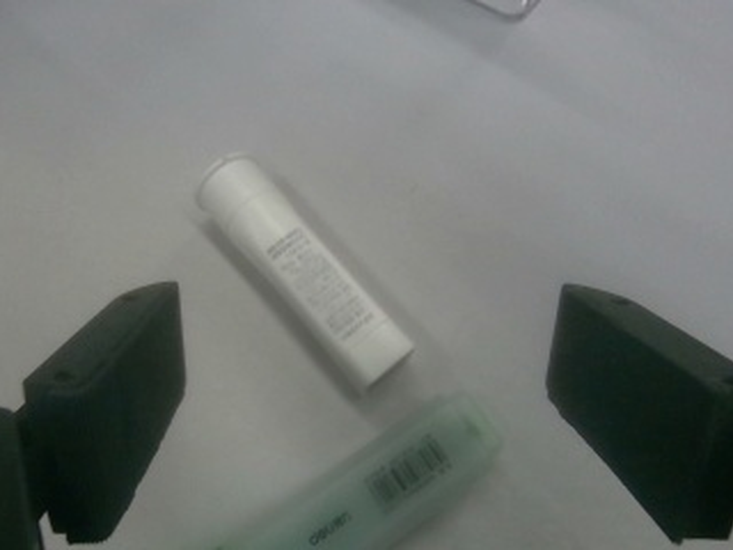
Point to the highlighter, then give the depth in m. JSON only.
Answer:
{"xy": [385, 475], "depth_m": 0.136}

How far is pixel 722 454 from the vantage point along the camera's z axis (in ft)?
0.218

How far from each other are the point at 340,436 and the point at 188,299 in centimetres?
7.0

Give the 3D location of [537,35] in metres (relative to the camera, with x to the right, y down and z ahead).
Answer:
(0.074, -0.105, 0.225)

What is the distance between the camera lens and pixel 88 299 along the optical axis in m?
0.169

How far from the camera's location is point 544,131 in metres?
0.204

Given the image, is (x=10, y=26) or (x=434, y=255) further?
(x=10, y=26)

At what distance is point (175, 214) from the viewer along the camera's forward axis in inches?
7.23

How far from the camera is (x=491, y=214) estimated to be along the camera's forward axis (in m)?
0.188

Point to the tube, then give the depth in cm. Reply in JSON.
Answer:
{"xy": [305, 269], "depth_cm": 15.3}

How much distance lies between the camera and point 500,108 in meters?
0.208

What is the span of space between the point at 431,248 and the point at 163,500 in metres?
0.121

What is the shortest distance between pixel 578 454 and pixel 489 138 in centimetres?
11.9

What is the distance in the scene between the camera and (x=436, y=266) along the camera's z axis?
7.05 inches

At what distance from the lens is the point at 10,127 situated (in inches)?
7.78

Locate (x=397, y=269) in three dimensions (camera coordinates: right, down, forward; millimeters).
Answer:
(10, -2, 178)

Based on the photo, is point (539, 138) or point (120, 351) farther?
point (539, 138)

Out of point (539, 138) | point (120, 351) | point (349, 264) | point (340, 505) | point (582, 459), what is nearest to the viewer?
point (120, 351)

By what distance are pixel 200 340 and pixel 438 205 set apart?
99mm
